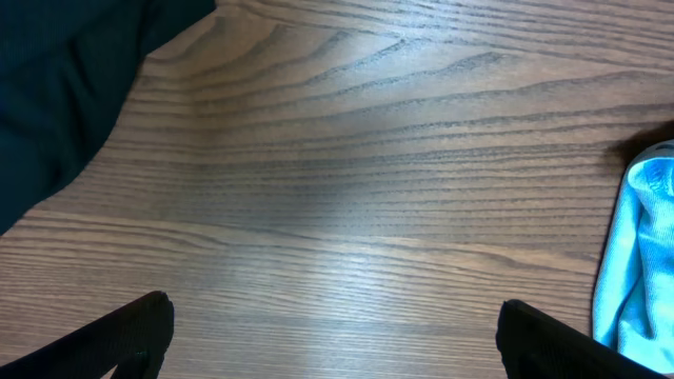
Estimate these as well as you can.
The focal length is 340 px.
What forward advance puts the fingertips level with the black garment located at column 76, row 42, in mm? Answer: 99 mm.
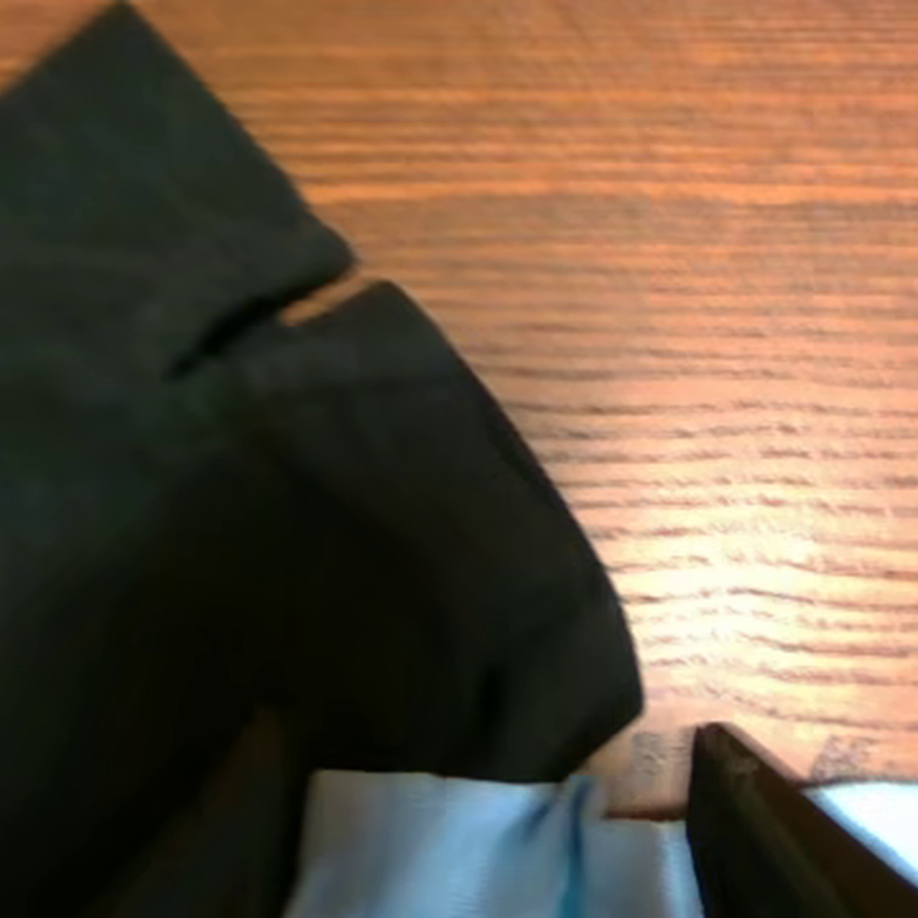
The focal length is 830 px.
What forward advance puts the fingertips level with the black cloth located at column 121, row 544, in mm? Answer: 32 mm.
